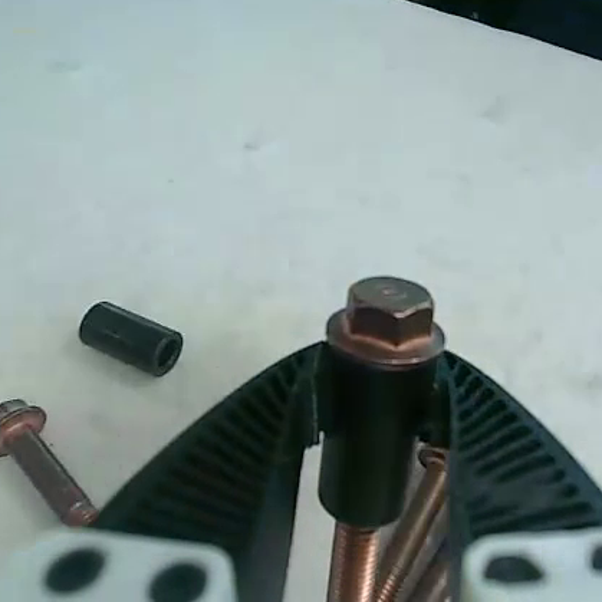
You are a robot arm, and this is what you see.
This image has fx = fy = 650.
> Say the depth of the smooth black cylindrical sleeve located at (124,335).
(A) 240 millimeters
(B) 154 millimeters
A
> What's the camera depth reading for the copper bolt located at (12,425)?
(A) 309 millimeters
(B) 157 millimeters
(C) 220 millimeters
C
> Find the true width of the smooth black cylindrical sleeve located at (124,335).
17 millimeters
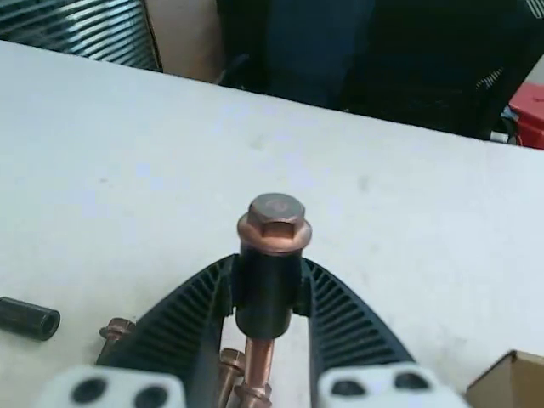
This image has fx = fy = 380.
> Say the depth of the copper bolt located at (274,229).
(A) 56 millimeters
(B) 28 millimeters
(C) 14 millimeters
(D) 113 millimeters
D
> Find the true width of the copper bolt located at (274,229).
21 millimeters
